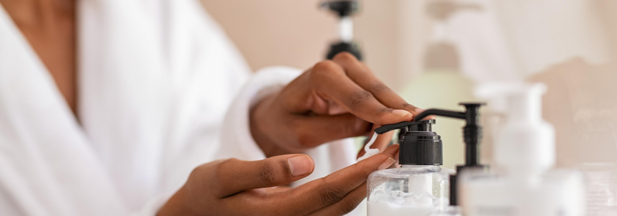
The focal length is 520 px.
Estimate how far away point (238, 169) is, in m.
0.367
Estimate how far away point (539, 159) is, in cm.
27.8
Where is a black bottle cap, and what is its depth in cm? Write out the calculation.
Position in the image: (420, 145)
Edges: (417, 164), (426, 120)
Size in the image = √((426 − 417)² + (164 − 120)²) = 45 px
Actual size ≈ 2.9 cm
Distance from the camera = focal length × actual size ÷ size in the image = 520 × 2.9 ÷ 45 = 33.5 cm
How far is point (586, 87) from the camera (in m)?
0.375
